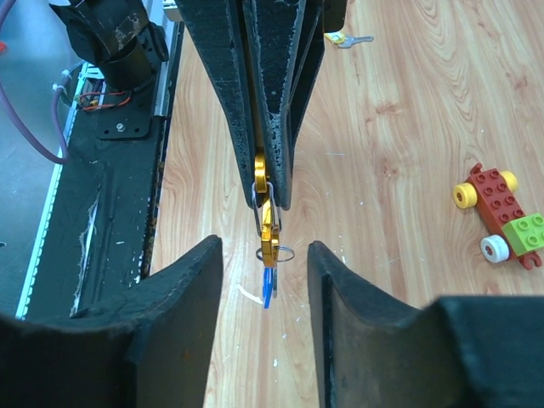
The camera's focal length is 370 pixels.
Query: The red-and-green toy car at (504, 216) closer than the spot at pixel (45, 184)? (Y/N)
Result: Y
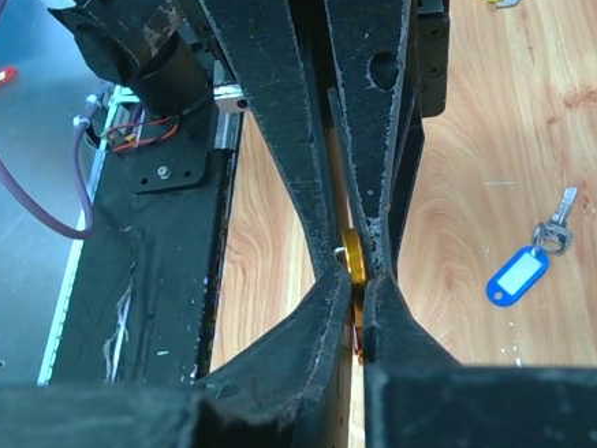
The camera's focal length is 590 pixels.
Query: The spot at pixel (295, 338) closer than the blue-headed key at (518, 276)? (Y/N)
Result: Y
